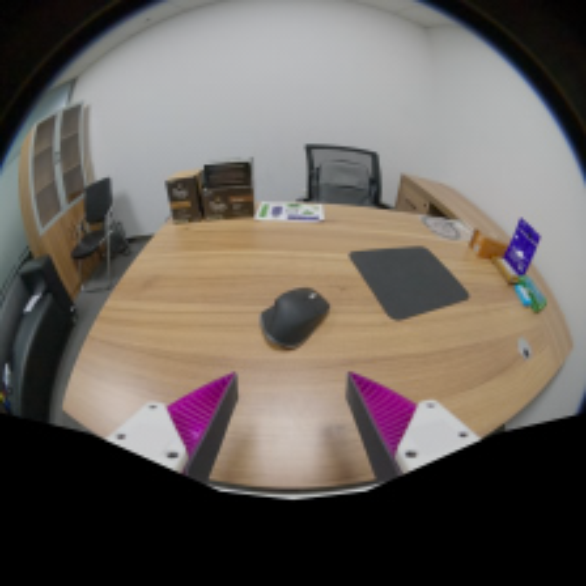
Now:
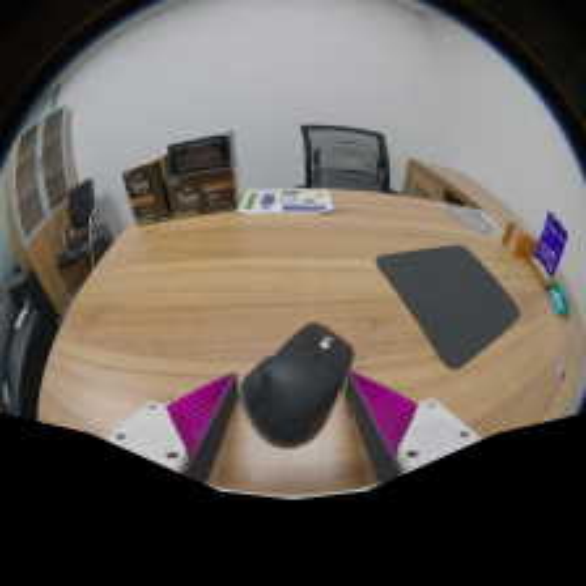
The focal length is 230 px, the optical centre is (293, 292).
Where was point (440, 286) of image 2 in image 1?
[395, 272]
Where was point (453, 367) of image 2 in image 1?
[396, 318]
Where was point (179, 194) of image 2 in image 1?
[211, 202]
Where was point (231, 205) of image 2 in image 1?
[250, 213]
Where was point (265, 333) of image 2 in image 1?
[274, 291]
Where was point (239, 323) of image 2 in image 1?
[258, 285]
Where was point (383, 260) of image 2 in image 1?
[354, 254]
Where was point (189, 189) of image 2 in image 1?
[219, 199]
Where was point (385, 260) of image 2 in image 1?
[356, 254]
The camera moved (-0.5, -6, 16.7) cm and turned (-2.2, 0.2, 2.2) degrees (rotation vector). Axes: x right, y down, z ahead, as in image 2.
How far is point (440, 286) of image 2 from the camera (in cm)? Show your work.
In image 1: (395, 272)
Lens distortion: too large to triangulate
Estimated depth ≈ 29.3 cm
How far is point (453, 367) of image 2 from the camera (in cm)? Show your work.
In image 1: (396, 318)
Lens distortion: too large to triangulate
Estimated depth ≈ 20.1 cm
